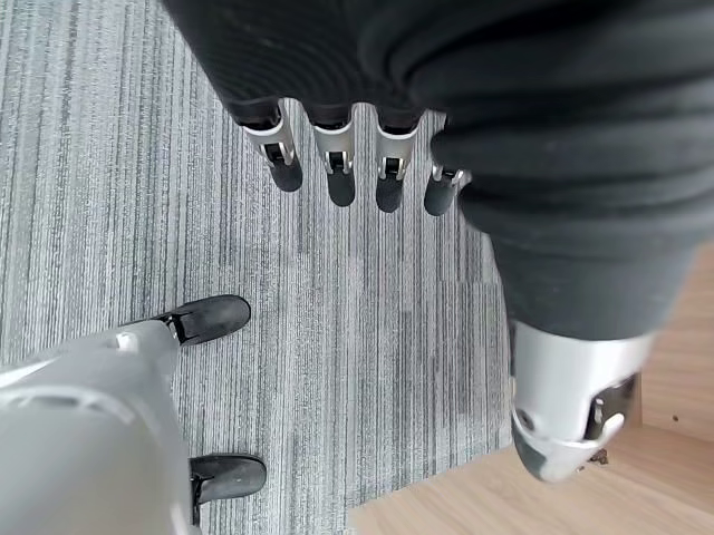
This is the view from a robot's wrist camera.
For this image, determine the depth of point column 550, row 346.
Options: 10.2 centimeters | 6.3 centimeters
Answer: 6.3 centimeters
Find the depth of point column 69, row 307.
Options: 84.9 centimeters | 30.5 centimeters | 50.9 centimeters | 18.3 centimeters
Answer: 50.9 centimeters
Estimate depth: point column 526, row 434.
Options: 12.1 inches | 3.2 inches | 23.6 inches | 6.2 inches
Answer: 3.2 inches
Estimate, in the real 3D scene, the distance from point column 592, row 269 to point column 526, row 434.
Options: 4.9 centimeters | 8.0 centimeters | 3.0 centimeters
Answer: 4.9 centimeters
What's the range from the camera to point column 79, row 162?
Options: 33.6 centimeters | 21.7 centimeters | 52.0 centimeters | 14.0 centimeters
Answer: 52.0 centimeters
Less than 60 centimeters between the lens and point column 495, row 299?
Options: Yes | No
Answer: No
